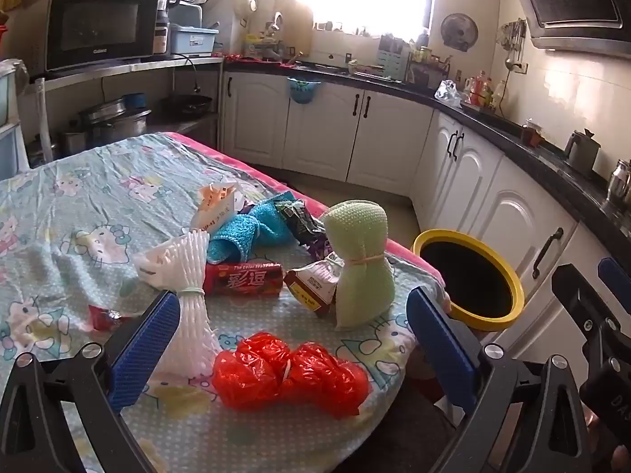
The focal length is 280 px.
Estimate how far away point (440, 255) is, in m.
0.565
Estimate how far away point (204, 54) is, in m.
1.338
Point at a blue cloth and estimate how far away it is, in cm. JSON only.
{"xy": [263, 225], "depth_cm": 35.4}
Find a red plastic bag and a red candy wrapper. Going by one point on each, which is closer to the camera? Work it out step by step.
Red plastic bag: at (261, 373), depth ≈ 17.3 cm
Red candy wrapper: at (241, 278), depth ≈ 28.6 cm
Depths: 17.3 < 28.6
Answer: red plastic bag
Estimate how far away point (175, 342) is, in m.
0.189
